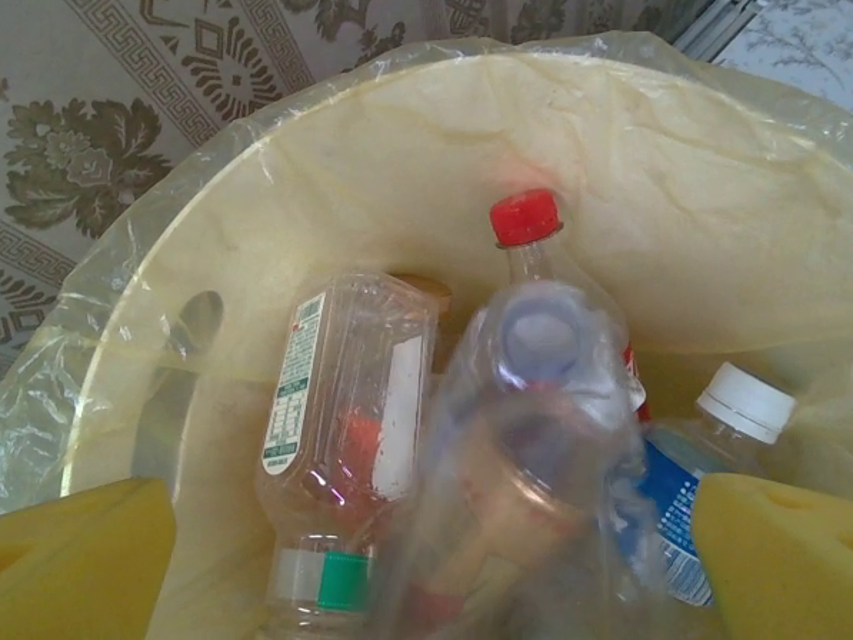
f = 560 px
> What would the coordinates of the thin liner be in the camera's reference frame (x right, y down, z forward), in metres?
[-0.013, -0.068, 0.220]
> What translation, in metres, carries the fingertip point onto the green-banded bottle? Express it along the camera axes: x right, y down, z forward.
[-0.034, 0.014, 0.141]
